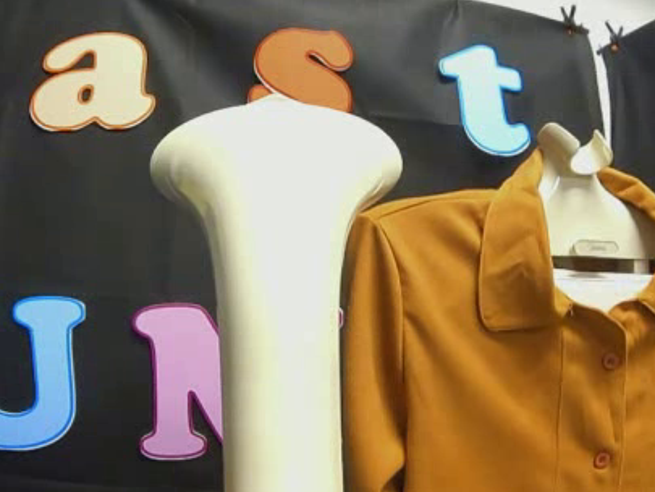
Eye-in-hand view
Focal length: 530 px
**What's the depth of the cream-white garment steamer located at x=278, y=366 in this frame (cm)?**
Roughly 12.5 centimetres from the viewpoint.

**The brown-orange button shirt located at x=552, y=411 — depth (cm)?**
Close to 39.6 centimetres.

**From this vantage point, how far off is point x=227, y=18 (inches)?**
Approximately 38.7 inches.

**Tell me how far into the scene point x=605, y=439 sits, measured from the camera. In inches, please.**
I'd say 15.5 inches.

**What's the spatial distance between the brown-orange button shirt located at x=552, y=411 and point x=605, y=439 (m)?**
Roughly 0.068 metres in a straight line.

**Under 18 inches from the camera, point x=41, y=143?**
no

